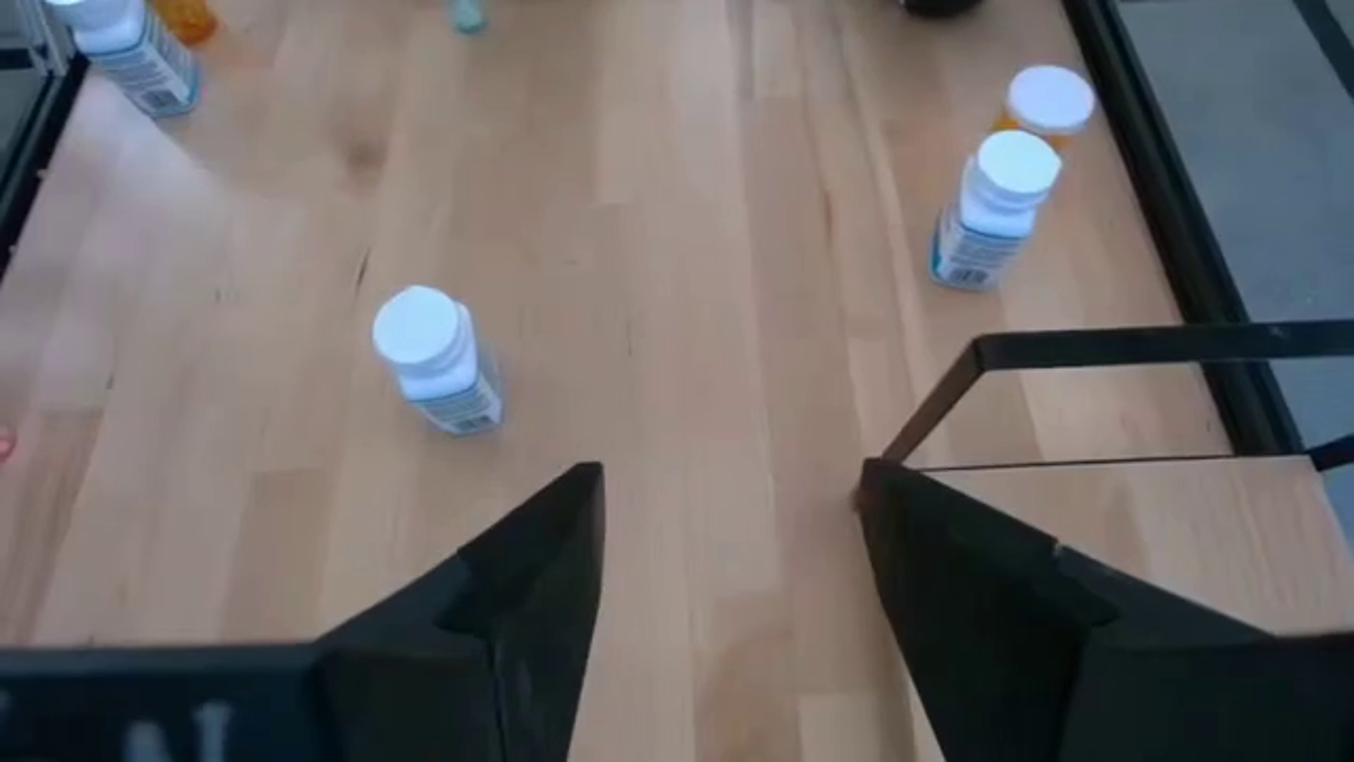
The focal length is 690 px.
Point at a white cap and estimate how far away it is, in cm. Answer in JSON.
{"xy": [1050, 96], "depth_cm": 37.0}
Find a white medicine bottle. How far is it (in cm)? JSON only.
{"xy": [142, 60], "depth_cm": 44.0}
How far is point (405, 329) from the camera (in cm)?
30.9
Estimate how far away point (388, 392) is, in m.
0.388
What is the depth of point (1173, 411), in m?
0.365
